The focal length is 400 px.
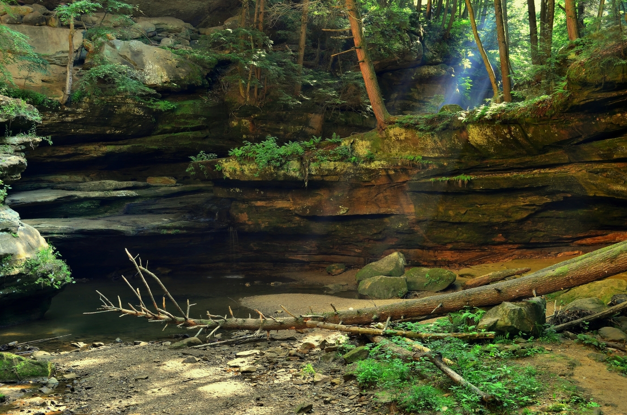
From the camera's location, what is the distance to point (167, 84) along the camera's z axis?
19038 millimetres

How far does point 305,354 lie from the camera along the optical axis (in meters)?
7.84

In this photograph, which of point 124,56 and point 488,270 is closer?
point 488,270

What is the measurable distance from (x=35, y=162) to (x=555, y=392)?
67.7 feet

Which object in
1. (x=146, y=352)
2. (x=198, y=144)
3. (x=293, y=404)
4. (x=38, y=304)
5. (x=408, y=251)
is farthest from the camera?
(x=198, y=144)

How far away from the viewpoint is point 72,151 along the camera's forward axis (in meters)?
18.2

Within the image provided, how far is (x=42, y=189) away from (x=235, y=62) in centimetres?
1104

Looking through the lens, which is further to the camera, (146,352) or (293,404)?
(146,352)

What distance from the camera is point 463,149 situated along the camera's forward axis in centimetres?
1407

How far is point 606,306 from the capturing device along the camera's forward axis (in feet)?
25.6

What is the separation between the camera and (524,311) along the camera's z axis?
21.3 feet

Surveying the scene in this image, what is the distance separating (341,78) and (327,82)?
2.61ft

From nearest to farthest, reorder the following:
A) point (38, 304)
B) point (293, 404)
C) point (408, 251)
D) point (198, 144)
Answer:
point (293, 404) < point (38, 304) < point (408, 251) < point (198, 144)

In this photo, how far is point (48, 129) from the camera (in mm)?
16989

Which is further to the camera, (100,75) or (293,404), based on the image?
(100,75)

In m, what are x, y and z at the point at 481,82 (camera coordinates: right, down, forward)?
(12.40, -9.26, 29.35)

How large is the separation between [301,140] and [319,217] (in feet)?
17.4

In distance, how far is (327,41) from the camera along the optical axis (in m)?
22.2

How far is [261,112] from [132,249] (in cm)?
921

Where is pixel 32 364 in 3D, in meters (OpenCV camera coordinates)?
(-5.43, 3.04, 7.67)

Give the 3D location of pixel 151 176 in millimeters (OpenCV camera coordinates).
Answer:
(-8396, -1602, 20567)

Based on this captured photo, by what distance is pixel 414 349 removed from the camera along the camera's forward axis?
625 cm

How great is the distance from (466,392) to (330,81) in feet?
56.5
